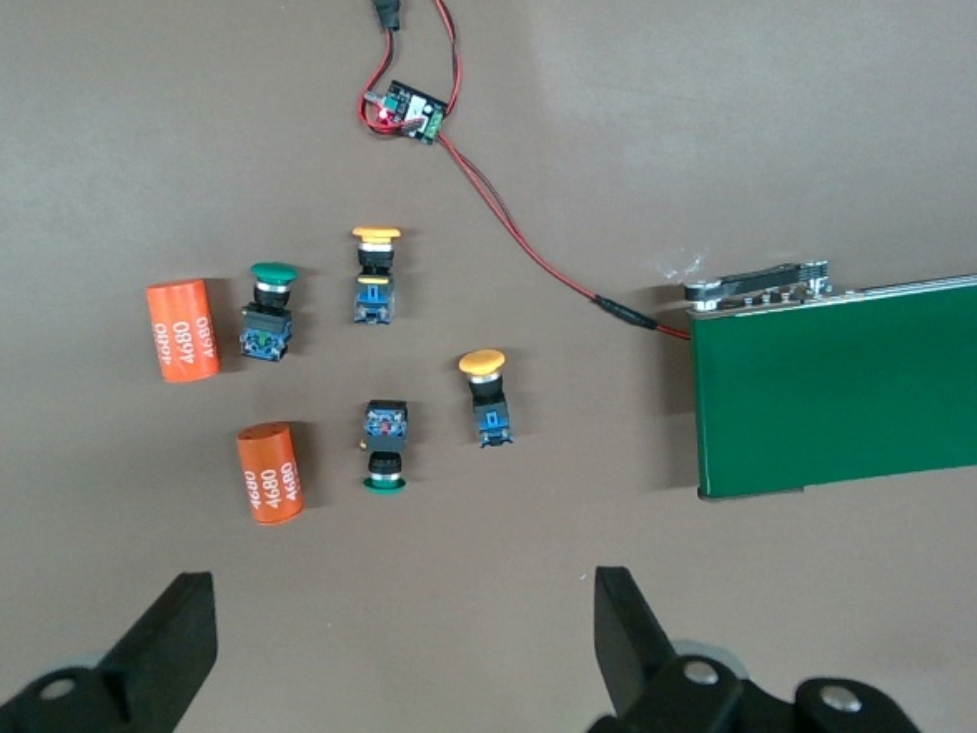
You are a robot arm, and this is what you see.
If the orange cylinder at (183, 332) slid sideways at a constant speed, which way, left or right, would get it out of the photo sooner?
Left.
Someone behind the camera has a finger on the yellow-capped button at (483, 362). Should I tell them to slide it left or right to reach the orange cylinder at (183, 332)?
Left.
